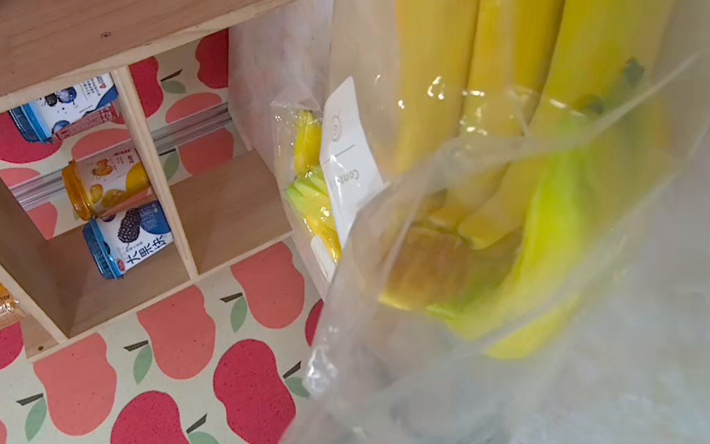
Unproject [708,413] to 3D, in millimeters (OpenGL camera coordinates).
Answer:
(191, -101, -304)

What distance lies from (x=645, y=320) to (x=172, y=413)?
0.763 meters

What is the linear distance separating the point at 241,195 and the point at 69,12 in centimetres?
41.9

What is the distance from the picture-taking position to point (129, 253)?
0.628 m

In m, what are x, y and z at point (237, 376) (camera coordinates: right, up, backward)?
(-0.232, -0.280, -0.868)

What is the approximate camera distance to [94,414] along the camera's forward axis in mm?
768

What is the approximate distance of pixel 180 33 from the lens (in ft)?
1.457

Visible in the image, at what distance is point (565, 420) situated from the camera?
0.411 m

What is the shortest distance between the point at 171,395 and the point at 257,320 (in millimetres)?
213

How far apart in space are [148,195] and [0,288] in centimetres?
24.1

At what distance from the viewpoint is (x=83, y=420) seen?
759mm

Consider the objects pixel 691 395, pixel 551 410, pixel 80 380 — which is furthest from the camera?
pixel 80 380

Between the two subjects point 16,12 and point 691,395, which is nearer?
point 691,395

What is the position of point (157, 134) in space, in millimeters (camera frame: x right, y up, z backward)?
(-427, 177, -941)

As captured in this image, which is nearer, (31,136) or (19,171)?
(31,136)

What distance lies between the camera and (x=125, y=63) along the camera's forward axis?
42.6 cm

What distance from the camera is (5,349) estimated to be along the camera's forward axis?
755 millimetres

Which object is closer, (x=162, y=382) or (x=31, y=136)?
(x=31, y=136)

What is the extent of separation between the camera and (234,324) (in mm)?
898

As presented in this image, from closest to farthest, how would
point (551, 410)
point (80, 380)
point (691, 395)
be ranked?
point (691, 395) < point (551, 410) < point (80, 380)

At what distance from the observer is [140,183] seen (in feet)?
2.199

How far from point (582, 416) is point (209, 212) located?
0.610 m

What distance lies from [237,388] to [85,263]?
1.175 ft
